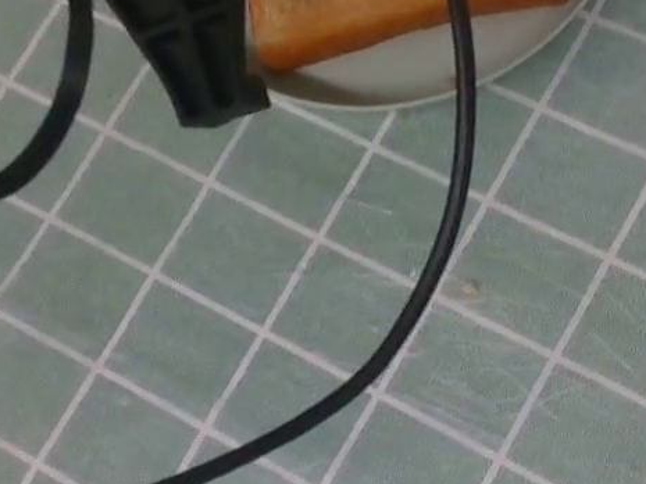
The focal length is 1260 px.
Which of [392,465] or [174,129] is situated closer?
[392,465]

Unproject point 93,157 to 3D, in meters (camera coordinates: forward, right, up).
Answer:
(0.495, -0.088, 0.033)

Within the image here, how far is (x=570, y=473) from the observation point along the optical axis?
1.357 ft

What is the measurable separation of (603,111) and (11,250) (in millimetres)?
229

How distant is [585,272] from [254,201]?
0.412 feet

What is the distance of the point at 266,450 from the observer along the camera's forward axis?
43.5 centimetres

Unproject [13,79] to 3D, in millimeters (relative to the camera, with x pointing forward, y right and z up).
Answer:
(515, -123, 64)

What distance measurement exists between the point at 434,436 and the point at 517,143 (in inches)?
4.39

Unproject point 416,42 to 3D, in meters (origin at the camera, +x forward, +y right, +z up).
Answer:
(0.477, 0.035, 0.075)

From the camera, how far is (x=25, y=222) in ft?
1.616

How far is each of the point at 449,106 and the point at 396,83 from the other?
0.073 feet

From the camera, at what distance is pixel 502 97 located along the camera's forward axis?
18.26 inches

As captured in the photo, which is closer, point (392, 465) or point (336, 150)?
point (392, 465)

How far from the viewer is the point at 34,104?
1.670 feet

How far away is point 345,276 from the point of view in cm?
45.5

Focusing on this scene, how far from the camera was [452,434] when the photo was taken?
42.7cm

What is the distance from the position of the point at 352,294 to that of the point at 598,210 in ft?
0.304

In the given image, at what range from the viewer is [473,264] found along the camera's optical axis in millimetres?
446

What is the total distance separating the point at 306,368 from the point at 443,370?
0.049 metres

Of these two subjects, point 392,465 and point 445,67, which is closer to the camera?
point 392,465

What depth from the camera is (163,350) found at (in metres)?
0.462
